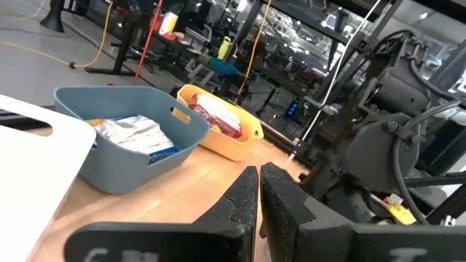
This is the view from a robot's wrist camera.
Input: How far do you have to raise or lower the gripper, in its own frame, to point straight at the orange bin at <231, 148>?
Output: Go 14.4 centimetres down.
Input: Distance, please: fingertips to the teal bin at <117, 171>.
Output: 21.7 centimetres in a straight line.
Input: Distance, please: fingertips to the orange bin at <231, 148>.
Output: 39.0 centimetres in a straight line.
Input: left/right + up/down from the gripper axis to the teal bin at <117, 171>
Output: It's 14.6 centimetres left and 7.8 centimetres down.
